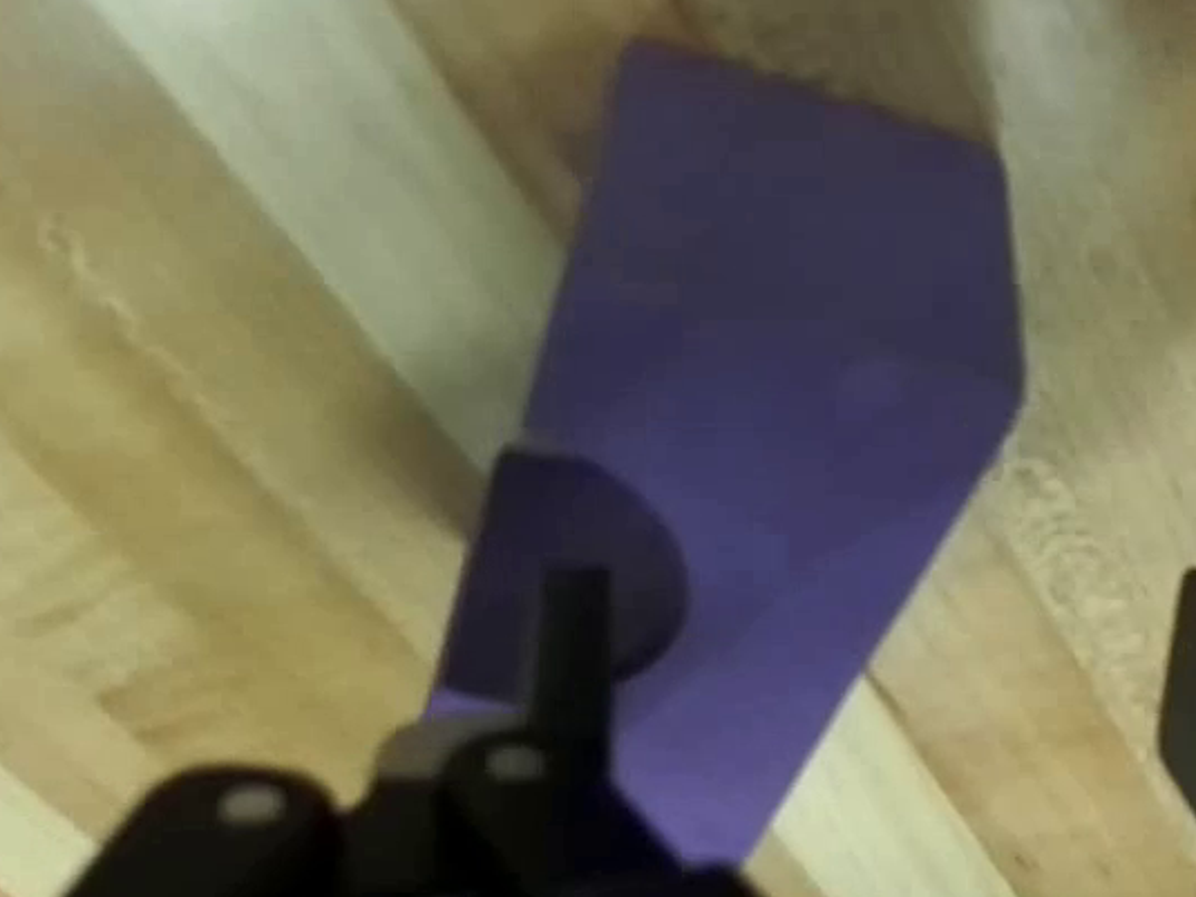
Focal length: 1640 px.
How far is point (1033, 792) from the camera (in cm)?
22.3
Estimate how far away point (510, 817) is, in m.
0.115
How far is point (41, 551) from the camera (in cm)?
21.9
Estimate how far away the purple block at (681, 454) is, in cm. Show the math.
Physical size ~ 3.7 cm
Endpoints: (528, 407), (946, 537)
Apparent size = sqrt((946 - 528)**2 + (537 - 407)**2) = 438 px
Distance = focal length * physical size / apparent size = 1640 * 3.7 / 438 = 13.9 cm
